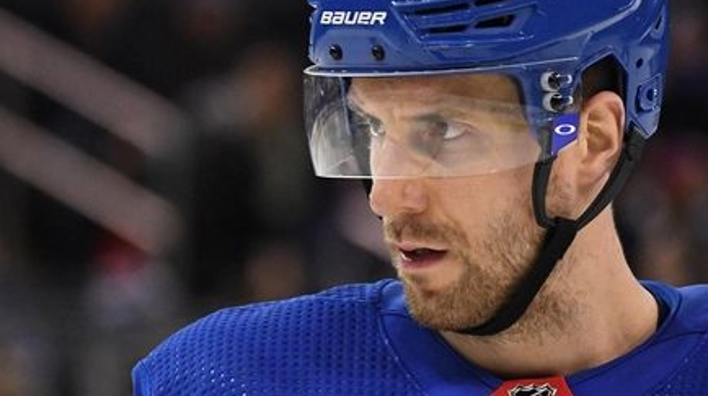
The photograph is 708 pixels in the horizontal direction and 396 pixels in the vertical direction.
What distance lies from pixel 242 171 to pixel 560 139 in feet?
29.4

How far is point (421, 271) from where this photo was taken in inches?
191

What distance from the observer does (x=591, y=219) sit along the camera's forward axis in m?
5.03

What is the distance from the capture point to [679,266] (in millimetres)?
13148

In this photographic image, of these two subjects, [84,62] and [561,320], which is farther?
[84,62]

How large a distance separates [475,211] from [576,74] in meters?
0.19

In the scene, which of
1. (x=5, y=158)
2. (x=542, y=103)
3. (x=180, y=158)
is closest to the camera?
(x=542, y=103)

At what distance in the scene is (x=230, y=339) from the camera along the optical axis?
5.21m

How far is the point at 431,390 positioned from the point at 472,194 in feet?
0.92

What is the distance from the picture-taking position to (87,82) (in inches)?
669

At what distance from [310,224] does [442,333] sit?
352 inches

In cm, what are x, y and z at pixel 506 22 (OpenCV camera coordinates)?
(17, -19, 476)

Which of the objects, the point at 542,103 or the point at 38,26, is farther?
the point at 38,26

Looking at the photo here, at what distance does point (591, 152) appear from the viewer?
5.05m

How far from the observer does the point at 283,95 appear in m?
14.3

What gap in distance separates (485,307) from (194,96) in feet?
38.7

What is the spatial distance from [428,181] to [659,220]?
10249 millimetres

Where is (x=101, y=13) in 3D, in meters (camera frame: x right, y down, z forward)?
(-1.00, -0.73, 17.38)

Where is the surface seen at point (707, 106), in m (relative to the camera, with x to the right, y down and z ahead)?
(1.44, -0.37, 17.83)

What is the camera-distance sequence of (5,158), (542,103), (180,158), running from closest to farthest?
1. (542,103)
2. (180,158)
3. (5,158)

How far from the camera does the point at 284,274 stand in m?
13.1

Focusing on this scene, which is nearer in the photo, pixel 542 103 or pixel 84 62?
pixel 542 103

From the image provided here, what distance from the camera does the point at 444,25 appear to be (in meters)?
4.70
